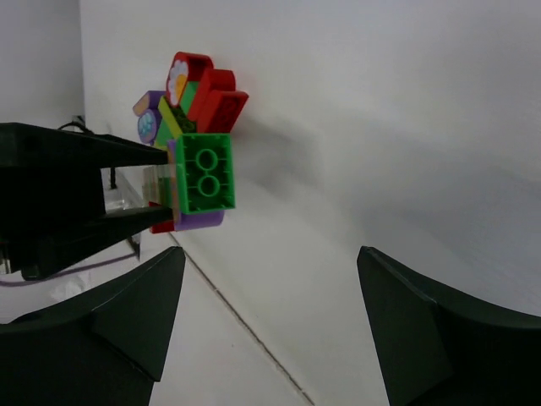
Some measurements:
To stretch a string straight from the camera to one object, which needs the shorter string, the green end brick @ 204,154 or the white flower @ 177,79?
the green end brick
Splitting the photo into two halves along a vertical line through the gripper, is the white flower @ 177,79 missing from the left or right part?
right
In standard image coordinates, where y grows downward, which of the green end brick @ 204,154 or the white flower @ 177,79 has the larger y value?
the green end brick
